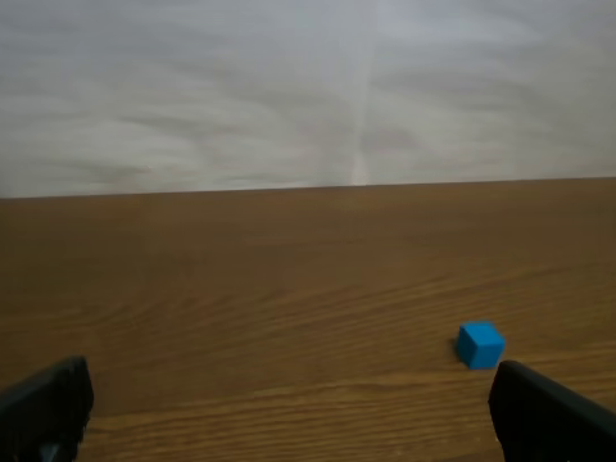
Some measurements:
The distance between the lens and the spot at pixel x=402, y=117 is 658mm.
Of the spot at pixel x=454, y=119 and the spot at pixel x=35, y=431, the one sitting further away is the spot at pixel x=454, y=119.
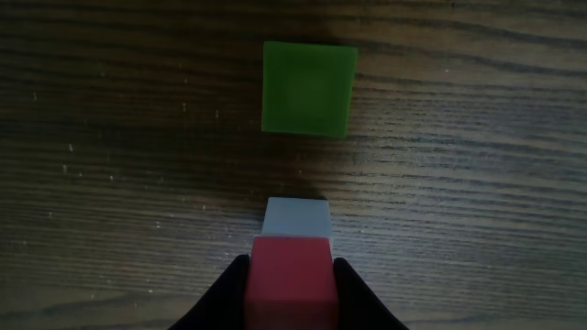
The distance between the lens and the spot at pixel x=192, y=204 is 132mm.
